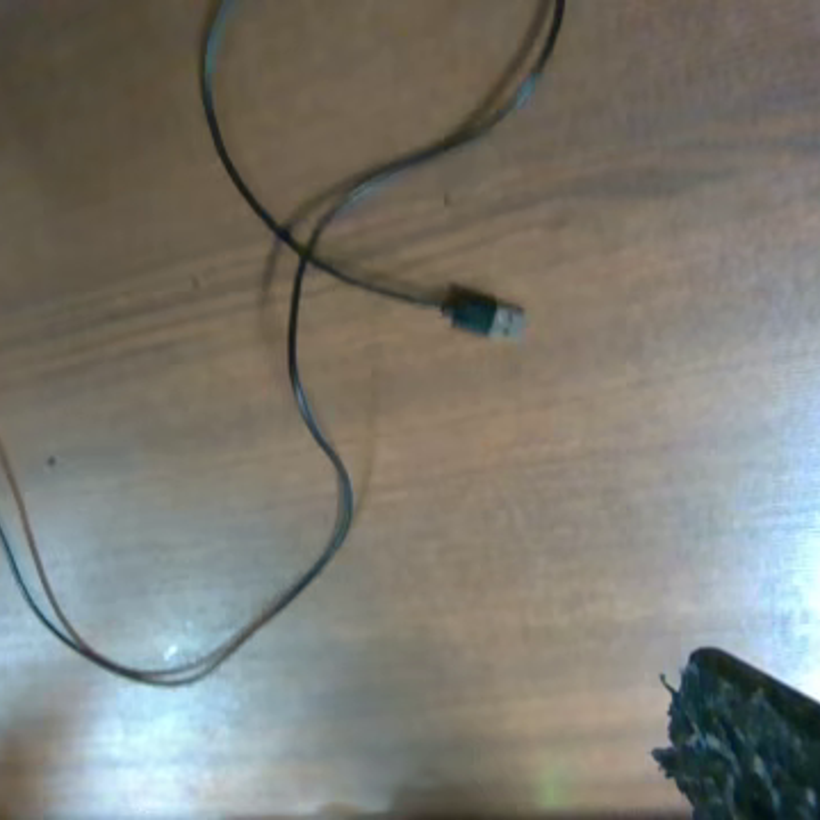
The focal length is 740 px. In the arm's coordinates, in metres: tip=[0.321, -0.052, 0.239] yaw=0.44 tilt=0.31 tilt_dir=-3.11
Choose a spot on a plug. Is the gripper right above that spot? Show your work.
Plug: pixel (488, 317)
Where the gripper would land: (491, 325)
Gap right in the image ~ -0.002 m
Gap up in the image ~ 0.003 m
Image right, in the arm's axes = (cos(yaw), sin(yaw)) = (cos(0.44), sin(0.44)) = (0.905, 0.426)
Image up, in the arm's axes = (-sin(yaw), cos(yaw)) = (-0.426, 0.905)
Move = gap right * image right + gap up * image up = -0.002 * (0.905, 0.426) + 0.003 * (-0.426, 0.905) = (-0.003, 0.002) m
Goal = tip + move = (0.321, -0.052) + (-0.003, 0.002) = (0.318, -0.050) m
Distance to move = sqrt((-0.003)**2 + 0.002**2) = 0.004 m
Lined up (within 0.02 m)? 0.004 < 0.02, so yes
